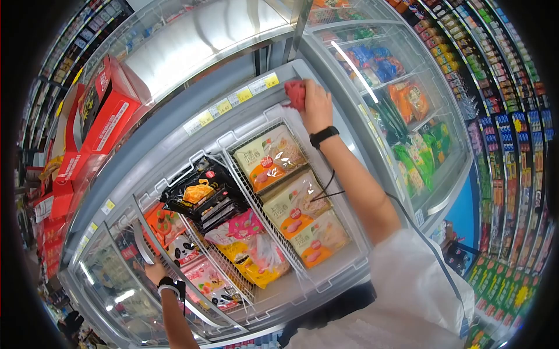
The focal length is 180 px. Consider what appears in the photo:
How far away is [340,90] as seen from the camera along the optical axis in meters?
0.473

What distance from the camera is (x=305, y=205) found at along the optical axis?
0.727 m

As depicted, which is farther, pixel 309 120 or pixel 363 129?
pixel 363 129

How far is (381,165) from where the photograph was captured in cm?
50.9

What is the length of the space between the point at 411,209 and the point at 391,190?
0.151 m

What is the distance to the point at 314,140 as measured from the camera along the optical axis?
38.3 cm

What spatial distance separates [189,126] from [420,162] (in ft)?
2.963

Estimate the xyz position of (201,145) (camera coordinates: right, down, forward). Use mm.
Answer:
(-275, -111, 510)

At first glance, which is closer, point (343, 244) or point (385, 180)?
point (385, 180)

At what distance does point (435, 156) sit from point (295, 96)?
0.931 meters

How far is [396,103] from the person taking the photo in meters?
0.846

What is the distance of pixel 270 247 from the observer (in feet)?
2.380

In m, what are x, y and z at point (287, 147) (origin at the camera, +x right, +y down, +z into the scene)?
(-0.005, -0.134, 0.714)

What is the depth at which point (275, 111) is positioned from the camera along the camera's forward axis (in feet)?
1.864

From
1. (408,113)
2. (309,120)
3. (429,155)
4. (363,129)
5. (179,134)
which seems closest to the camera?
(309,120)

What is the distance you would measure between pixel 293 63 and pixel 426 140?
0.789 metres

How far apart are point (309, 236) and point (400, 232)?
577 millimetres

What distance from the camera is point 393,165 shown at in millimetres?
508

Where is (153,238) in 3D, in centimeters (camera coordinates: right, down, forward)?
(-44.6, 19.3, 44.4)

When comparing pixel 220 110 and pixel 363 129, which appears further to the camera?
pixel 363 129

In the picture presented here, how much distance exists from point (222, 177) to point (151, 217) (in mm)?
417

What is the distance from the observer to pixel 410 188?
0.671m

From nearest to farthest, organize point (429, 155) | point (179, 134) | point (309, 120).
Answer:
point (309, 120)
point (179, 134)
point (429, 155)
